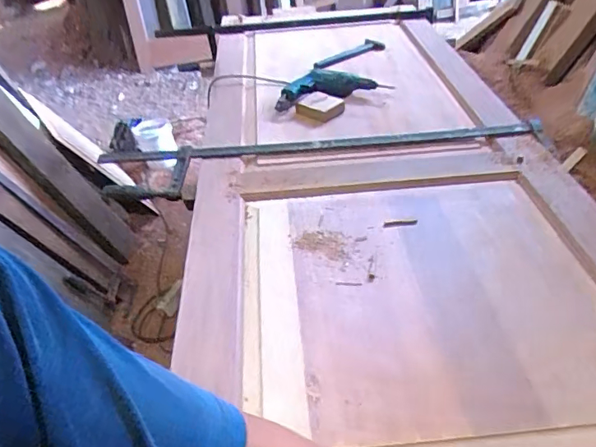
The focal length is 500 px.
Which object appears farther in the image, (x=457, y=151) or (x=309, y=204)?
(x=457, y=151)

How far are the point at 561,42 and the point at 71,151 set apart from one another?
1.87 meters

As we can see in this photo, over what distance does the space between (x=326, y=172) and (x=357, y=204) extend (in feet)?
0.58

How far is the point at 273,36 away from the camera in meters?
1.83

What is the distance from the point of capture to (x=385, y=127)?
151.3 cm

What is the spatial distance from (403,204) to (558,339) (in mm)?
413

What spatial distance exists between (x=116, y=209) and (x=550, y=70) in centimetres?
184.0

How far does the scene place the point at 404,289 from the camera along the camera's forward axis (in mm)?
864

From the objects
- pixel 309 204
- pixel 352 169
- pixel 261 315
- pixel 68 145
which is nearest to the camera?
pixel 261 315

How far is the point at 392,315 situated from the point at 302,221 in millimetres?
297

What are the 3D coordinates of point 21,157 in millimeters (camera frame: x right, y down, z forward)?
(-941, -225, 1697)

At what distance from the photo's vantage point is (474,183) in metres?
1.11

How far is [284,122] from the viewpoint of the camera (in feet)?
4.51

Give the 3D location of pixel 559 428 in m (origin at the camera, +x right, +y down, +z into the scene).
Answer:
(0.339, 0.266, 0.646)

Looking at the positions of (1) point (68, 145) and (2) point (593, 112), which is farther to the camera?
(1) point (68, 145)

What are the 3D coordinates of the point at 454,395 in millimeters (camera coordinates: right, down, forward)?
(216, 239, 690)

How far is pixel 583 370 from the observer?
0.70m

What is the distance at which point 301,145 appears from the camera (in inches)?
48.91

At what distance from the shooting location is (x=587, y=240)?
91.8cm

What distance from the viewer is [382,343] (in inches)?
30.04

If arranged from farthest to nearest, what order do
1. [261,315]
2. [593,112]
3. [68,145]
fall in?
[68,145] > [593,112] > [261,315]

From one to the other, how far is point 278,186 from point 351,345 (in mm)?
455

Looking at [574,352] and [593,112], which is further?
[593,112]
